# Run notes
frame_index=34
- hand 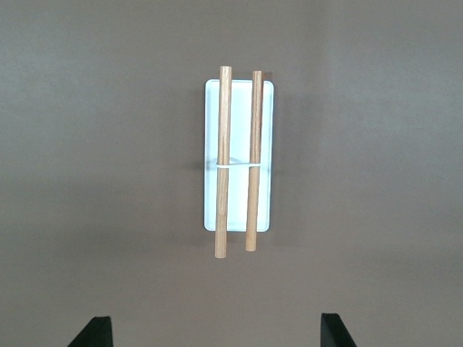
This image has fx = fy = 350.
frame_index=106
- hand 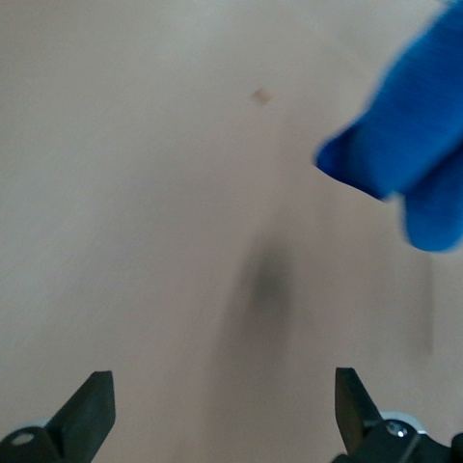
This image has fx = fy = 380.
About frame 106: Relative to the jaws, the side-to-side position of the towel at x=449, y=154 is 6.2 inches to the right.
